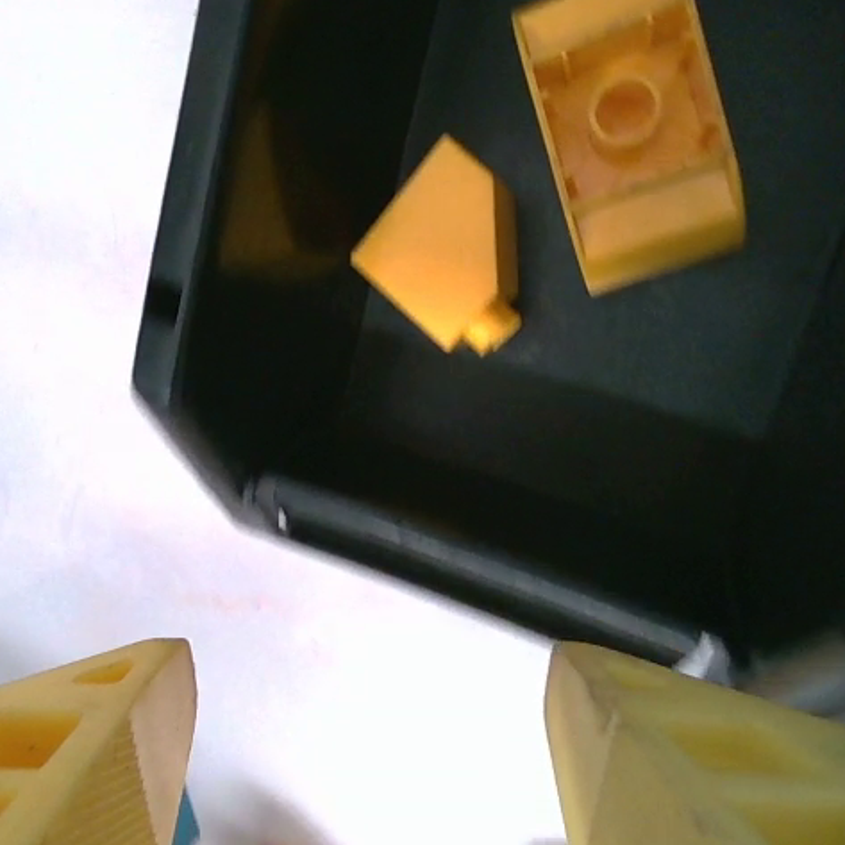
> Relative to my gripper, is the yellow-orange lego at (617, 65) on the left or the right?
right
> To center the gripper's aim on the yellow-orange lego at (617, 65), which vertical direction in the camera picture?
up
